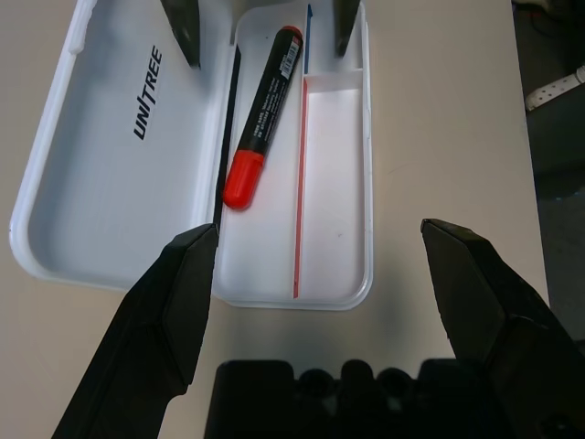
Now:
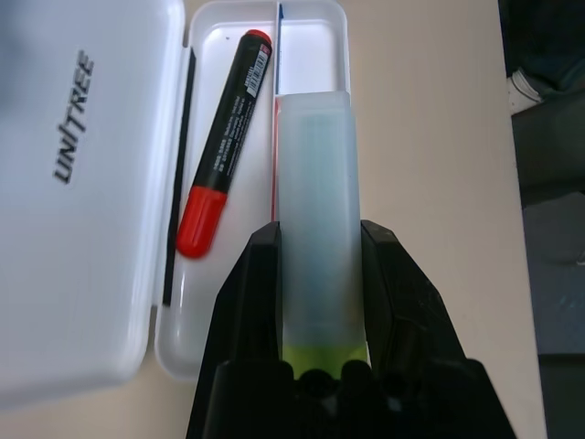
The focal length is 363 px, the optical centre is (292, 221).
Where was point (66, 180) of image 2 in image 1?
[141, 137]
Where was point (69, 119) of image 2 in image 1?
[144, 93]
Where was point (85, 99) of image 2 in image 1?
[155, 80]
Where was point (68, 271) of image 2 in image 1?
[141, 202]
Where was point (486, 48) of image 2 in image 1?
[499, 20]
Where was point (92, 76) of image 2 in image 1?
[160, 64]
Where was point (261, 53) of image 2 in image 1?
[293, 44]
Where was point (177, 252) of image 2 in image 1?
[224, 206]
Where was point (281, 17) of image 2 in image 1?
[311, 15]
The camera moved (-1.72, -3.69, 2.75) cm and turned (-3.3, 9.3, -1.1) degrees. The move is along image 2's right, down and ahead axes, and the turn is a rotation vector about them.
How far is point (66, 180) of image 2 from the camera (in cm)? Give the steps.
In image 1: (141, 137)
Lens distortion: small
With the camera's turn undone = (141, 137) rotated by (3.3, -9.3, 1.1) degrees = (65, 102)
Disparity in y = 102 - 180 = -78 px
Pixels from centre = 102 - 221 = -119 px
Depth = (focal length × move down - pixels from centre × move ahead) / disparity = (363 × (-3.69) - (-119) × 2.75) / (-78) = (-1339.47 - (-327.25)) / (-78) = -1012.22 / (-78) = 13.0 cm
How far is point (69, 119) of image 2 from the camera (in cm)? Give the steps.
In image 1: (144, 93)
Lens distortion: small
With the camera's turn undone = (144, 93) rotated by (3.3, -9.3, 1.1) degrees = (68, 53)
Disparity in y = 53 - 119 = -66 px
Pixels from centre = 53 - 221 = -168 px
Depth = (focal length × move down - pixels from centre × move ahead) / disparity = (363 × (-3.69) - (-168) × 2.75) / (-66) = (-1339.47 - (-462)) / (-66) = -877.47 / (-66) = 13.3 cm
